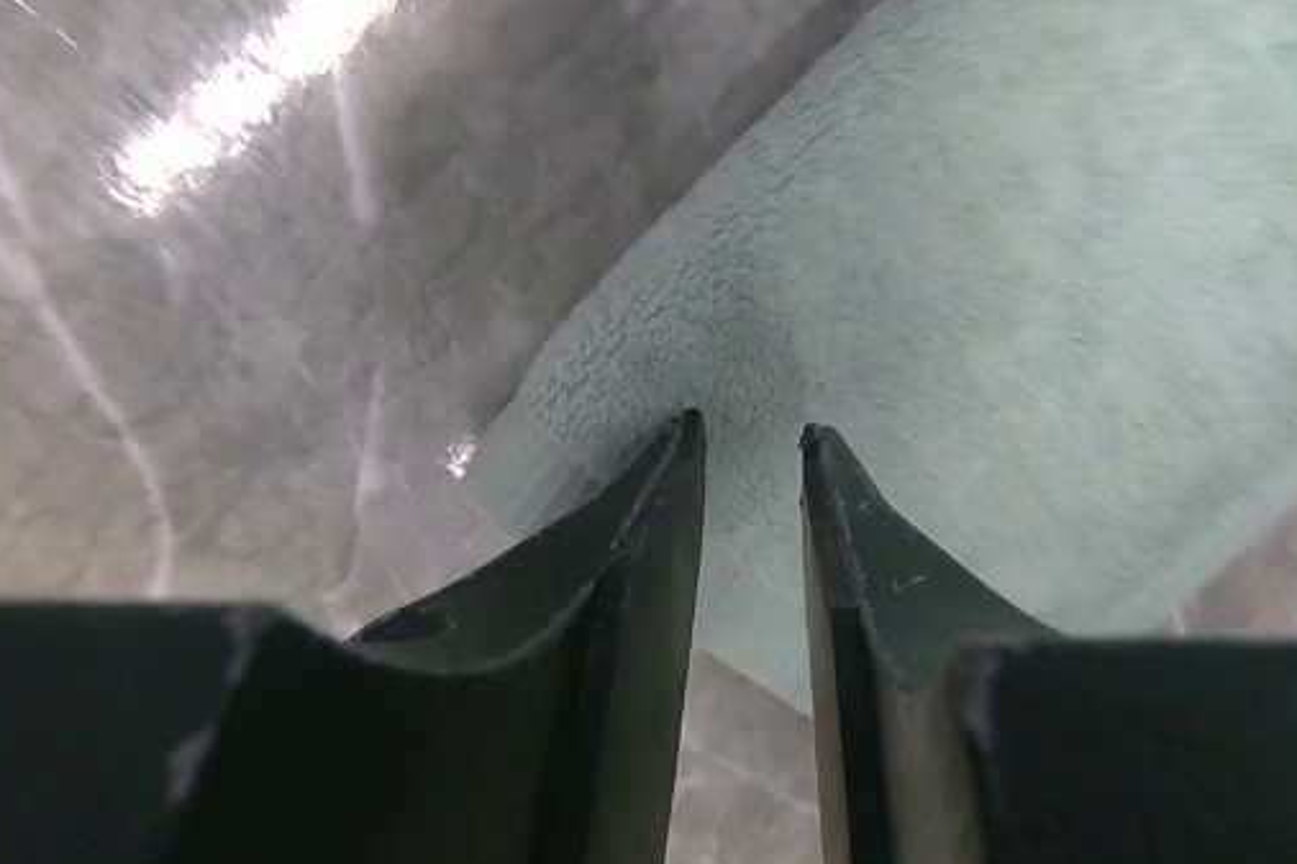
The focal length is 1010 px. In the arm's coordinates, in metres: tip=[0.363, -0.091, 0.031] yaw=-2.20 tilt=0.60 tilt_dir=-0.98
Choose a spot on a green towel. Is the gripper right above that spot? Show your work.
Green towel: at (1231, 126)
Spot straight below the gripper: (733, 405)
Error right in the image ≈ 0.083 m
Error up in the image ≈ 0.044 m
Image right, in the arm's axes = (cos(yaw), sin(yaw)) = (cos(-2.20), sin(-2.20)) = (-0.589, -0.808)
Image up, in the arm's axes = (-sin(yaw), cos(yaw)) = (0.808, -0.589)
Move = error right × image right + error up × image up = 0.083 × (-0.589, -0.808) + 0.044 × (0.808, -0.589) = (-0.013, -0.093) m
Goal = tip + move = (0.363, -0.091) + (-0.013, -0.093) = (0.350, -0.184) m
Length of the move = √((-0.013)² + (-0.093)²) = 0.094 m
Lined up (within 0.02 m)? 0.094 ≥ 0.02, so no
